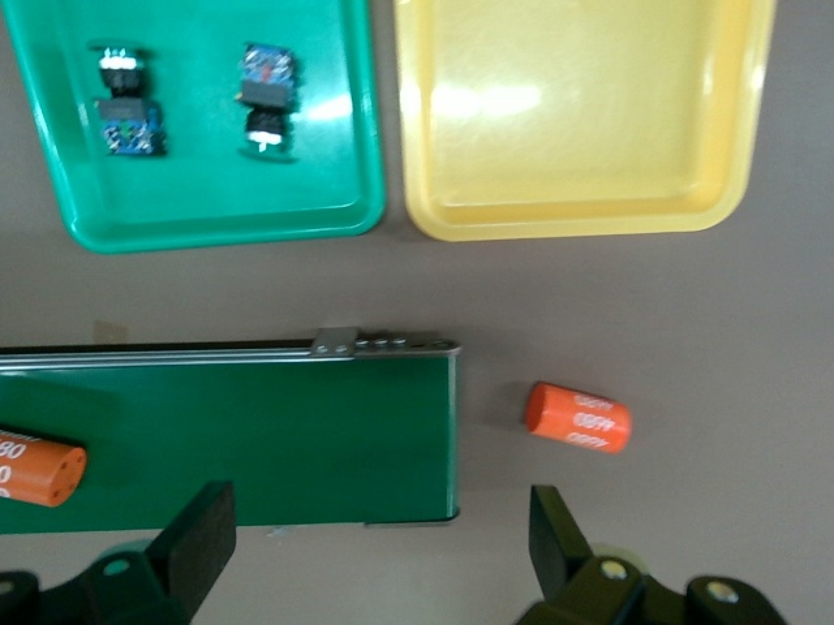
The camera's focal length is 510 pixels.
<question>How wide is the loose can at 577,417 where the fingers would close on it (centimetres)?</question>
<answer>Roughly 4.6 centimetres</answer>
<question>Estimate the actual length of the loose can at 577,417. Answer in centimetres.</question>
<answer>Roughly 9.3 centimetres</answer>
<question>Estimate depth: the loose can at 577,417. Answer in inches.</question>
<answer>Roughly 17.2 inches</answer>
